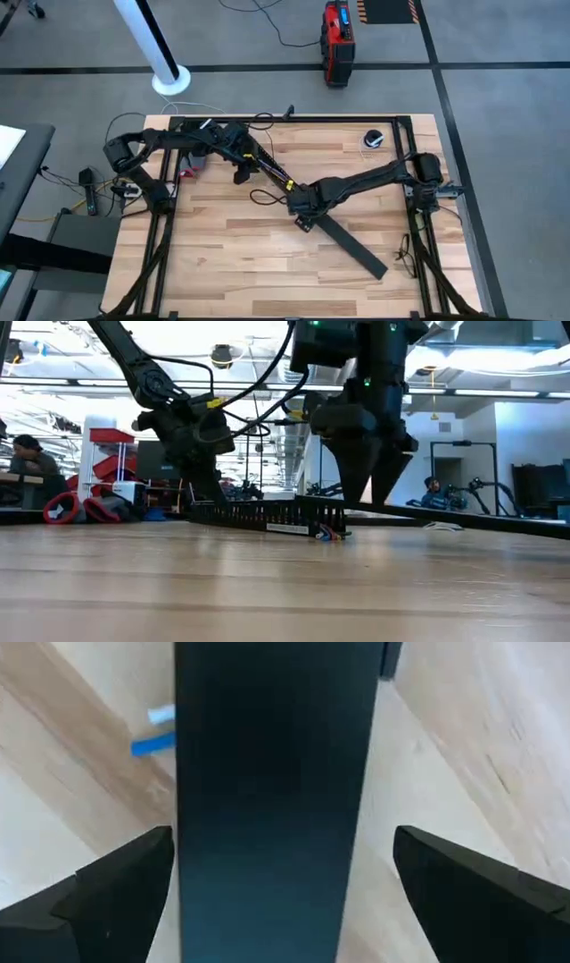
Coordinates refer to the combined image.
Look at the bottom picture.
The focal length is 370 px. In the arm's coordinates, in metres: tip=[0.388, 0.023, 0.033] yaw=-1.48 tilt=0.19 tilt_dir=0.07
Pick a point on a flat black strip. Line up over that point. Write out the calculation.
Flat black strip: pixel (273, 781)
Going straight down, the gripper lands at: (282, 817)
Offset right in the image ~ -0.004 m
Offset up in the image ~ 0.013 m
Image right, in the arm's axes = (cos(yaw), sin(yaw)) = (cos(-1.48), sin(-1.48)) = (0.091, -0.996)
Image up, in the arm's axes = (-sin(yaw), cos(yaw)) = (0.996, 0.091)
Move = offset right * image right + offset up * image up = -0.004 * (0.091, -0.996) + 0.013 * (0.996, 0.091) = (0.013, 0.005) m
Target = tip + move = (0.388, 0.023) + (0.013, 0.005) = (0.401, 0.028) m
Distance to move = sqrt(0.013**2 + 0.005**2) = 0.014 m
Already lined up (within 0.02 m)? 0.014 < 0.02, so yes
